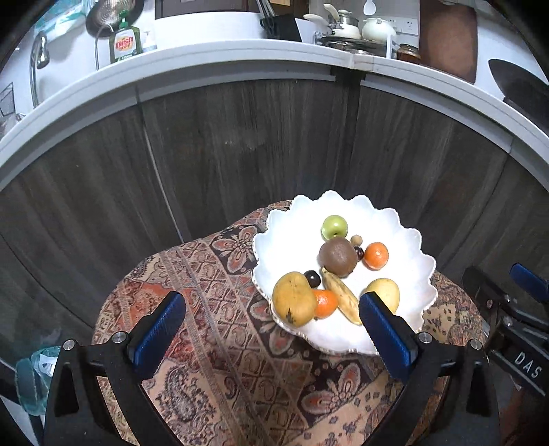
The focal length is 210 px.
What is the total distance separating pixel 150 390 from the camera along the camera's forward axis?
7.36 inches

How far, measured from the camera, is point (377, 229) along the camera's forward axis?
0.354 metres

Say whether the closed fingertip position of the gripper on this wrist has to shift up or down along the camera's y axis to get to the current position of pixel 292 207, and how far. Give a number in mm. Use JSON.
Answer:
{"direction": "up", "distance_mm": 79}

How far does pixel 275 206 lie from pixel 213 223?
5.56 inches

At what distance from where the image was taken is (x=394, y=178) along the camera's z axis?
0.403 meters

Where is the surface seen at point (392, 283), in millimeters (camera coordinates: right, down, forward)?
(165, 69, 250)

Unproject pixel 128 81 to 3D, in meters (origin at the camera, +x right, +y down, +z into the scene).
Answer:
(-0.197, -0.208, 0.181)

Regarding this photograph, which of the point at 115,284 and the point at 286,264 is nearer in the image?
the point at 286,264

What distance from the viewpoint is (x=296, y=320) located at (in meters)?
0.213

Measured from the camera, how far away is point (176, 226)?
40.4 cm

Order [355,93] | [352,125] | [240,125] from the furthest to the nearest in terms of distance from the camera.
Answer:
[352,125]
[355,93]
[240,125]

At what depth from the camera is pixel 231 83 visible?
0.283 meters

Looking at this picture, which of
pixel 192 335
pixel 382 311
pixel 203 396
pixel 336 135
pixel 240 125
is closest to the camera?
pixel 382 311

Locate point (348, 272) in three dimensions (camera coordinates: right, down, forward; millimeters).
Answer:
(114, 60, 300)

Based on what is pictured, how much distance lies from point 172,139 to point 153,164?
0.174 feet

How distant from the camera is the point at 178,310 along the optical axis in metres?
0.098

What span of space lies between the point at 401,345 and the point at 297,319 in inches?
6.30

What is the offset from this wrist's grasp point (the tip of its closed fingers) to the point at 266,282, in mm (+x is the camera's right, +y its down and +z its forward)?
(-7, 29, 138)

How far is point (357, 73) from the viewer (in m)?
0.350

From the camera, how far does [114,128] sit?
223 mm

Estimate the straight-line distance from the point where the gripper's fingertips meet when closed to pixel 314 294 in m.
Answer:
0.121

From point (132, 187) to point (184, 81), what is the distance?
197 millimetres

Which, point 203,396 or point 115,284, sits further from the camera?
point 115,284

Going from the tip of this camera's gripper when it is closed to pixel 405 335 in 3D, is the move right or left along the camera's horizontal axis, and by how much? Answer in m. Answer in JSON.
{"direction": "right", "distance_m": 0.055}

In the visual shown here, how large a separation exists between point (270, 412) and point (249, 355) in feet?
0.273

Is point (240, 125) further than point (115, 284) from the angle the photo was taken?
No

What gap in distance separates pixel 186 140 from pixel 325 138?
0.323 metres
